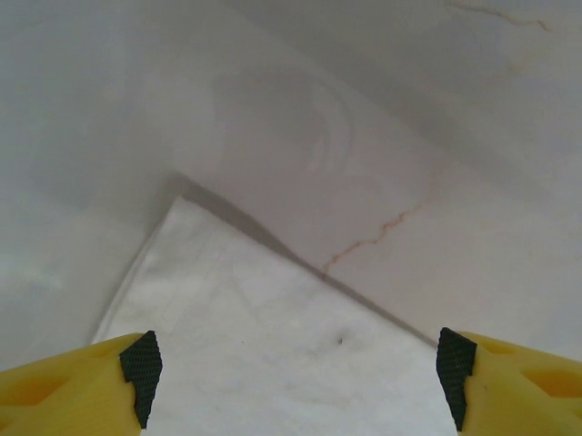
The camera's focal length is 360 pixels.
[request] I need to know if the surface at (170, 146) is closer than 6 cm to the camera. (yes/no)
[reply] no
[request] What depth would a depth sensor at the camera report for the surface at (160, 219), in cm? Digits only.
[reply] 11.7
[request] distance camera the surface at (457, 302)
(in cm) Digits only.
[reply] 13.4
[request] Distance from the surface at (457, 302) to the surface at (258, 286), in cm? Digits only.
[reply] 7.5
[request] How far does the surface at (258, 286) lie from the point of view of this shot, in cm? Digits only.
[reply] 12.6
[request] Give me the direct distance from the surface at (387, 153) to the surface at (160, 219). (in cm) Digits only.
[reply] 7.7
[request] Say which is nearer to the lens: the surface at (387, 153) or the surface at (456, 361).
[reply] surface at (456, 361)
